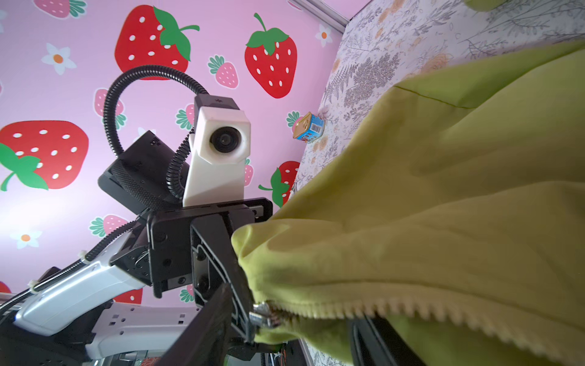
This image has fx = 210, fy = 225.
The spot at [155, 59] is at a depth of 0.56 metres.
The round black lens @ [225, 139] and the spot at [223, 26] sit about 0.61 metres from each other.
The Euclidean distance from the spot at [59, 221] to the spot at [155, 59] measures 0.49 metres.
From the lens, the round black lens @ [225, 139] is about 0.14 metres away.
By my estimate, the spot at [223, 26] is 0.59 metres from the camera.
The distance from the camera to the spot at [485, 34] is 0.24 metres.
From the camera's viewpoint, the closer of the spot at [59, 221] and the spot at [214, 270] is the spot at [214, 270].
